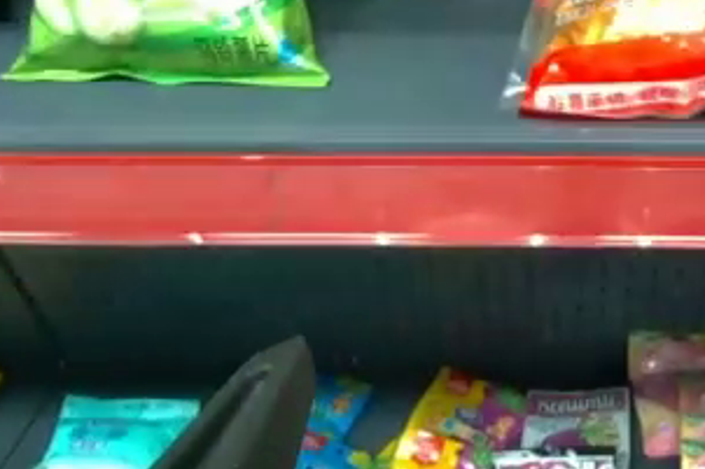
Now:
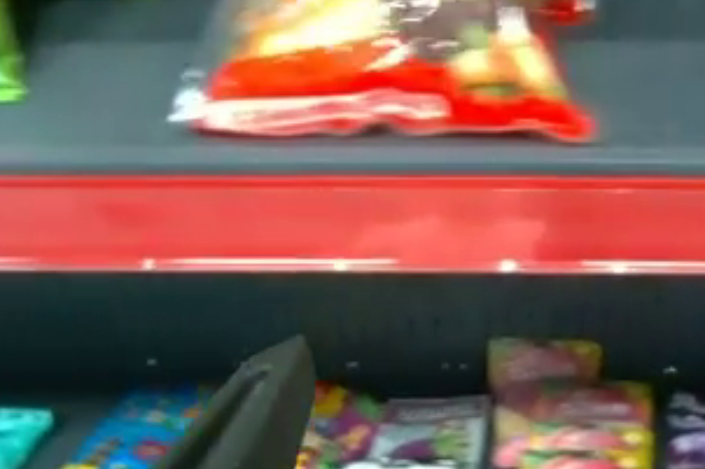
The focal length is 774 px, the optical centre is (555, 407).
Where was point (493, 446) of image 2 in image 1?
[641, 437]
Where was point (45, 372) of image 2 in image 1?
[188, 363]
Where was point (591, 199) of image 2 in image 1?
out of view
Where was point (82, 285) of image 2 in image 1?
[236, 277]
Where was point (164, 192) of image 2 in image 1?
[512, 170]
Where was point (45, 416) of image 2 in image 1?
[194, 407]
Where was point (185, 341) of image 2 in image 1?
[329, 334]
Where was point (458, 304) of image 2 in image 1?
[604, 298]
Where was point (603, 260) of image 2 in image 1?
out of view
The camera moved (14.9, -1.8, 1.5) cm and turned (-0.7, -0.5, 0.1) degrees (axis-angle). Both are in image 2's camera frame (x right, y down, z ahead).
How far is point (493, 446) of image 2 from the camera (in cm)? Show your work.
Same point in image 1: (641, 437)
Lens distortion: small
Corrected for the turn = (641, 437) rotated by (0.7, 0.5, -0.1) degrees = (648, 427)
Disparity in x = 648 - 493 = 155 px
Pixels from centre = 648 - 555 = 93 px
Depth = (focal length · move right - pixels from centre · move ahead) / disparity = (774 · 14.9 - 93 · 1.5) / 155 = (11532.6 - 139.5) / 155 = 11393.1 / 155 = 73.5 cm
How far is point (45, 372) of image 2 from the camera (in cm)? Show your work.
Same point in image 1: (188, 363)
Lens distortion: small
Corrected for the turn = (188, 363) rotated by (0.7, 0.5, -0.1) degrees = (196, 354)
Disparity in x = 196 - 45 = 151 px
Pixels from centre = 196 - 555 = -359 px
Depth = (focal length · move right - pixels from centre · move ahead) / disparity = (774 · 14.9 - (-359) · 1.5) / 151 = (11532.6 - (-538.5)) / 151 = 12071.1 / 151 = 79.9 cm
